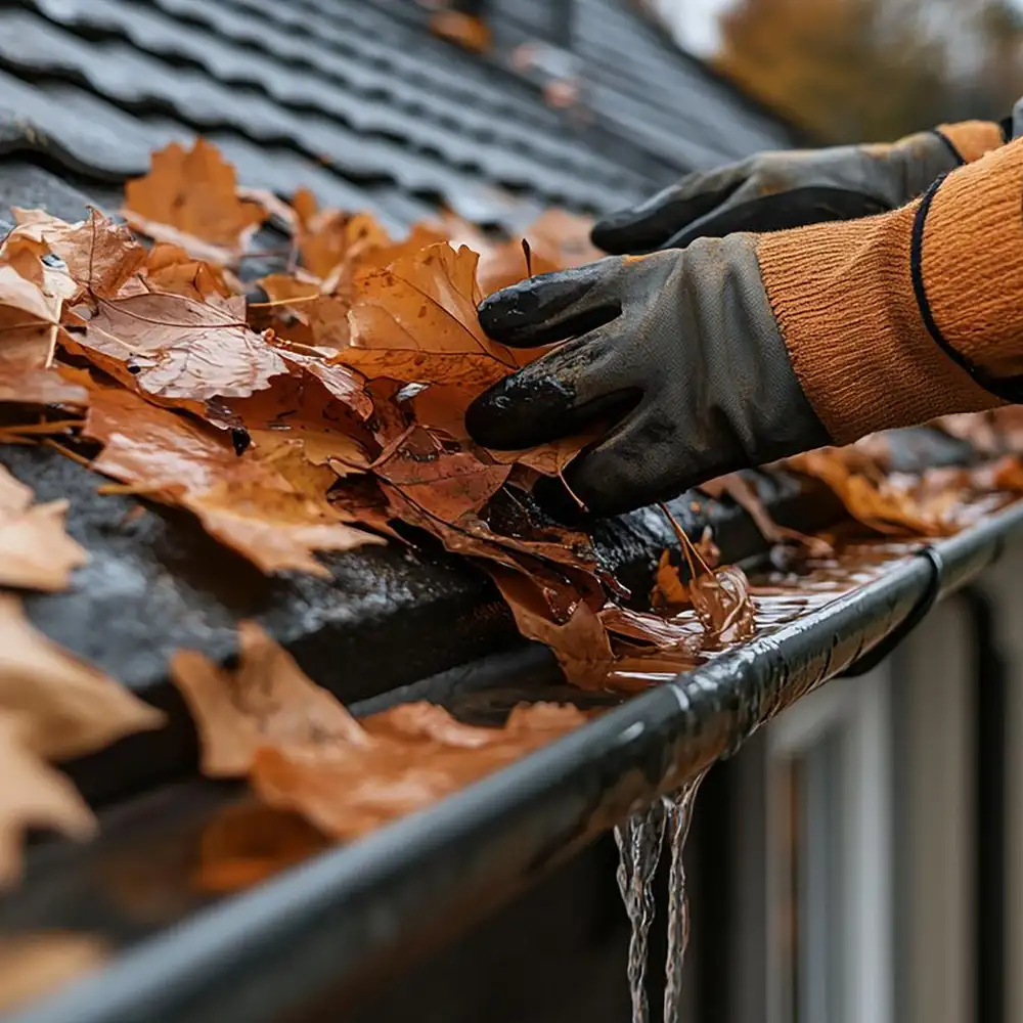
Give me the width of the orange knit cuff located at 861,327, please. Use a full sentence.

For the orange knit cuff located at 861,327, the width is 3.6 inches.

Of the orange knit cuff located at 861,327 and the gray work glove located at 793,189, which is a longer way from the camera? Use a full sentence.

Comparing how far the orange knit cuff located at 861,327 and the gray work glove located at 793,189 are from the camera, the farther is the gray work glove.

